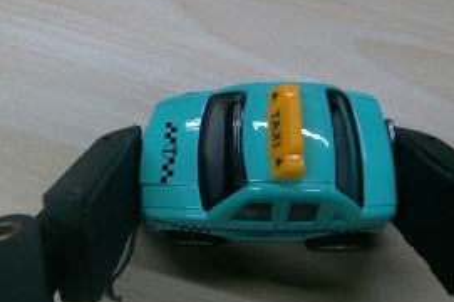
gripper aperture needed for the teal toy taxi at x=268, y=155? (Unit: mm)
Approximately 34 mm.
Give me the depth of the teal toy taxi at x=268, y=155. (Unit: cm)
Approximately 7.1 cm.
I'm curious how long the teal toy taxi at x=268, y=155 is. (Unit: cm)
Approximately 5.4 cm.
